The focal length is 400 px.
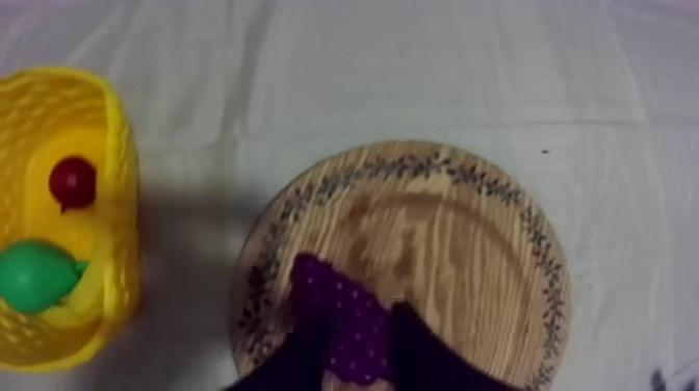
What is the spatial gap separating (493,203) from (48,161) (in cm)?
45.8

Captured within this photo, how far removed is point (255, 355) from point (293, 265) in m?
0.090

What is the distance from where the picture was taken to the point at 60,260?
0.301 meters

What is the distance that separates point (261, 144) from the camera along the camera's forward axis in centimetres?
38.3

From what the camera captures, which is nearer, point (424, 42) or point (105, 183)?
point (105, 183)

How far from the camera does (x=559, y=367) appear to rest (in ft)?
1.139

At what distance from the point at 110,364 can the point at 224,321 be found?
0.440ft

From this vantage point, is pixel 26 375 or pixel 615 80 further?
pixel 615 80

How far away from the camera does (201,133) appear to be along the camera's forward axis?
0.373m

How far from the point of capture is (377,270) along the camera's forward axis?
36.0 cm

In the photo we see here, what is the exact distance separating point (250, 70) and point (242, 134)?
7.1 cm

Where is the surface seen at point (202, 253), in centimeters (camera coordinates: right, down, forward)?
(-13.5, 5.0, 35.0)

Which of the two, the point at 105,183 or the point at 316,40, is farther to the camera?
the point at 316,40

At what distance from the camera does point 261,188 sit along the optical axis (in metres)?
0.374

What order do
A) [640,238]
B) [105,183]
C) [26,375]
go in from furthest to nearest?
[640,238], [26,375], [105,183]

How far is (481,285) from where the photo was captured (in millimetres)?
358

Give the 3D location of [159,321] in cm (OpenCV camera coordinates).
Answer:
(-17.7, 11.5, 33.5)

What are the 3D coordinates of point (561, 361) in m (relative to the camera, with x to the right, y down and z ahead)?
(0.208, 0.160, 0.332)

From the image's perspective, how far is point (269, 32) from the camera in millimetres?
404

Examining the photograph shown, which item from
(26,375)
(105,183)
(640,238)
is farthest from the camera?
(640,238)

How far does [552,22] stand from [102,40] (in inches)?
21.73

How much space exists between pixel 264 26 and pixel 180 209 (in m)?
0.215

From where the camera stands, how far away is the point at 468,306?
0.354m
